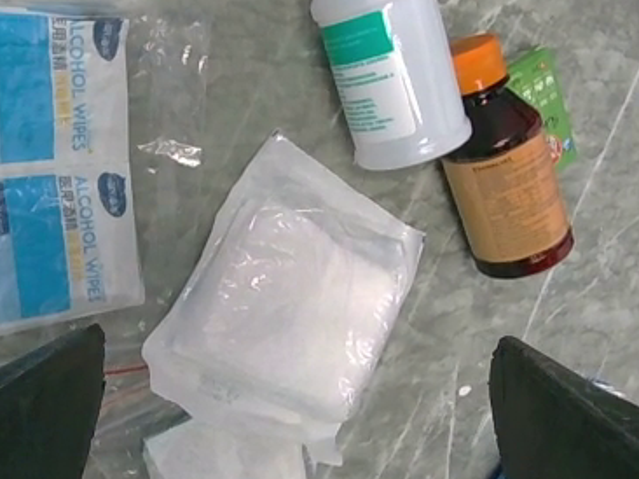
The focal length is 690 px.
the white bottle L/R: right
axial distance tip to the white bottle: 0.131 meters
